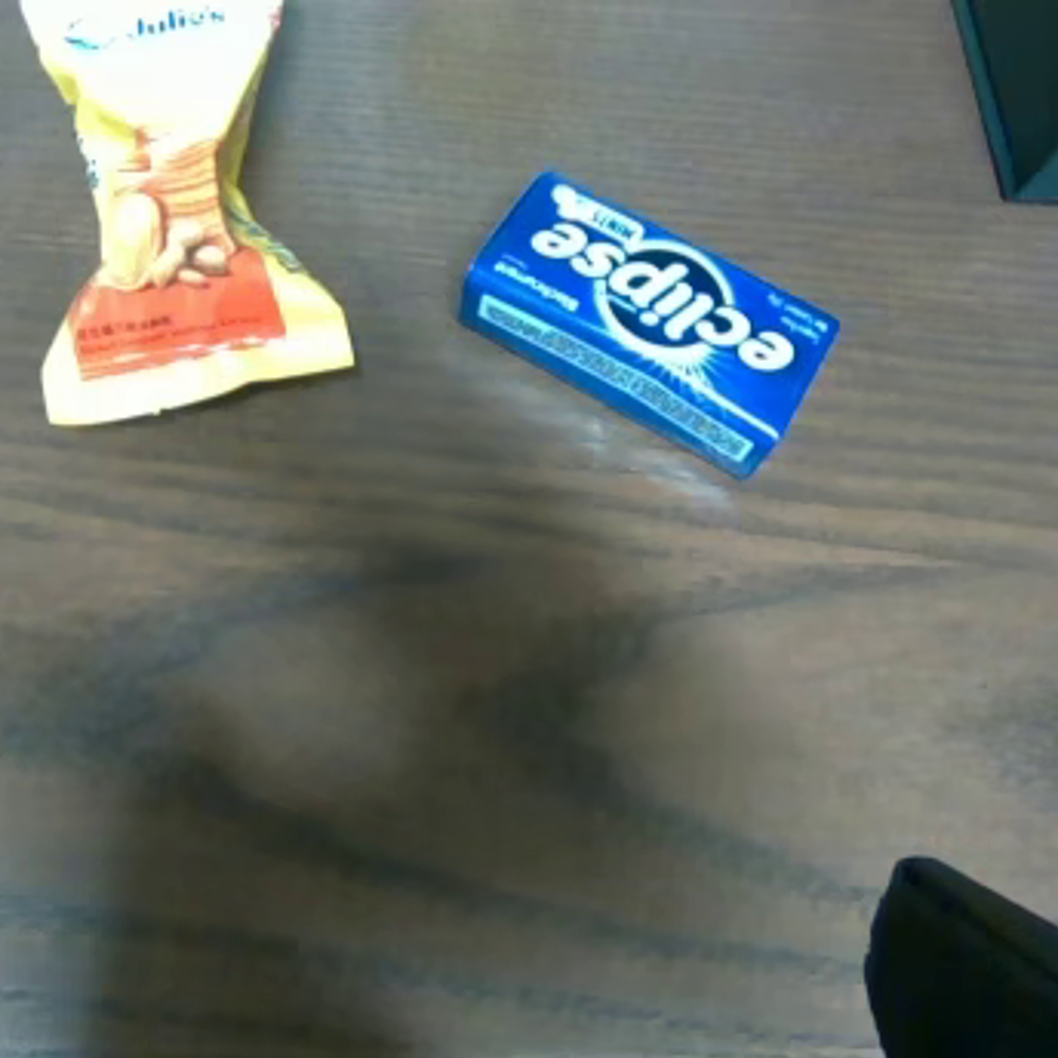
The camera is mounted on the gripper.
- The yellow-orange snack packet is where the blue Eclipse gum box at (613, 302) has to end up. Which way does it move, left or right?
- Left
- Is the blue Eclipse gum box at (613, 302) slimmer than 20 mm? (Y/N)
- N
